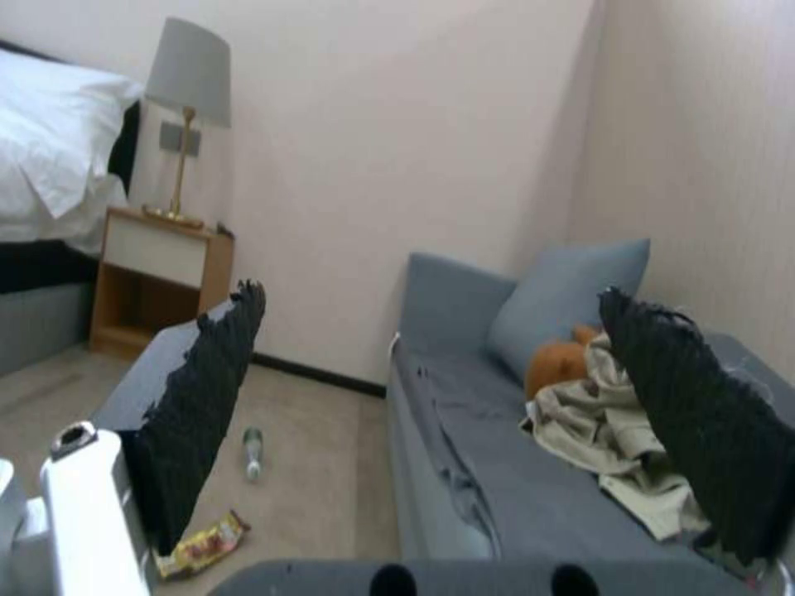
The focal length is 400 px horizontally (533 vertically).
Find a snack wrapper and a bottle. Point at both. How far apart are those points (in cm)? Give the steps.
Snack wrapper: pixel (203, 543), depth ≈ 85.3 cm
Bottle: pixel (252, 451), depth ≈ 117.0 cm
Gap in the image plane ≈ 5.9 cm
Depth gap = 117.0 − 85.3 = 31.7 cm
Straight-line distance = √(gap in the image plane² + depth gap²) = √(5.9² + 31.7²) = 32.2 cm
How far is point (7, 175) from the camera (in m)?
1.13
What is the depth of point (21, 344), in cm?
129.6
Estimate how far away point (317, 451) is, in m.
1.39
